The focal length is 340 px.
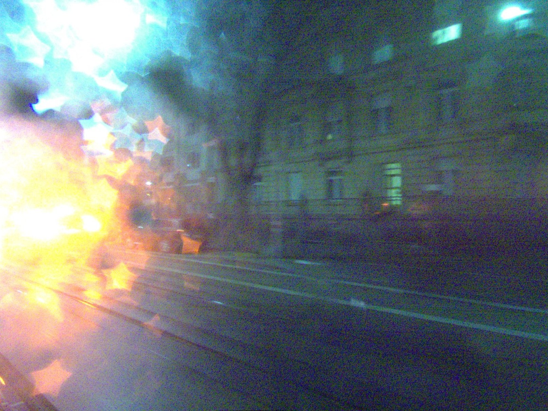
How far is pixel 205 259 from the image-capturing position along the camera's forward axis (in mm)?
11625

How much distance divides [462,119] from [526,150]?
2983mm

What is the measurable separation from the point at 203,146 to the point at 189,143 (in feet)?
7.57

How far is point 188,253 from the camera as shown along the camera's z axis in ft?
44.1

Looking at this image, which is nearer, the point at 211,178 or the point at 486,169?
the point at 486,169

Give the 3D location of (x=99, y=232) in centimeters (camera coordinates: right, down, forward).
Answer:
(-556, 84, 1067)

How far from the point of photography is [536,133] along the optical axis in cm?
1561

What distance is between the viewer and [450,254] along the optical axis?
11.2m

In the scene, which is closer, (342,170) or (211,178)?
(342,170)

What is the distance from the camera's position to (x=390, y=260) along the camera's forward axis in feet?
34.9

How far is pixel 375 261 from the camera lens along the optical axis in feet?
34.5

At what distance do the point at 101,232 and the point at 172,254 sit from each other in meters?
3.31

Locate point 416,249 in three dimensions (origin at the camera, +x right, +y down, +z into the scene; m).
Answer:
(5.00, 1.51, 12.27)

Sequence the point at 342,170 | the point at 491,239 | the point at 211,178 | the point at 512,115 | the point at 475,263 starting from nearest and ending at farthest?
the point at 475,263, the point at 491,239, the point at 512,115, the point at 342,170, the point at 211,178

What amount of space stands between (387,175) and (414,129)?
11.9ft

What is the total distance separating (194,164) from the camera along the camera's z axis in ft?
121

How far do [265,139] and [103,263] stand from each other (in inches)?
634

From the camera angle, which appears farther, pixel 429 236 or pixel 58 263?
pixel 429 236

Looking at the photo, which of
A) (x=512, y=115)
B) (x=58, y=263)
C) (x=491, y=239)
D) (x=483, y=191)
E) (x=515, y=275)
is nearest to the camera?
(x=515, y=275)

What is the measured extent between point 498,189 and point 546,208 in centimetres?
183

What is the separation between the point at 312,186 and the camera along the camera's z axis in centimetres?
2207

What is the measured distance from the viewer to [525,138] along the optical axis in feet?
51.4

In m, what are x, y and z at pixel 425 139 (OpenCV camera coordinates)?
(7.62, -3.25, 17.63)
